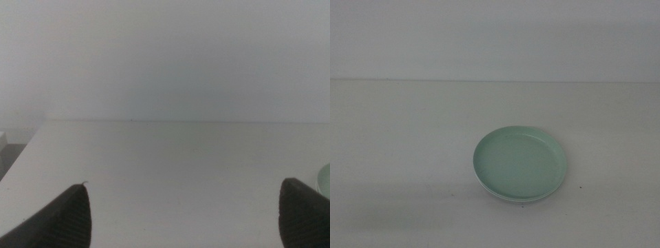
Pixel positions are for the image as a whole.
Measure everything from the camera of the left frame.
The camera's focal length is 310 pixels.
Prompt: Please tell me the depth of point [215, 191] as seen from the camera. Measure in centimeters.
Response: About 43.2 cm

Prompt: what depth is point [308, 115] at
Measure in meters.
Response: About 0.657 m

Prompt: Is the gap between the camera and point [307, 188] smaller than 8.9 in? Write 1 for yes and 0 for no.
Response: 1

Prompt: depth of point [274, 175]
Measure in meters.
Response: About 0.468 m

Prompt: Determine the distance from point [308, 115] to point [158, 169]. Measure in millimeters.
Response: About 374 mm

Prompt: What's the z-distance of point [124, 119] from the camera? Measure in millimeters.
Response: About 650 mm

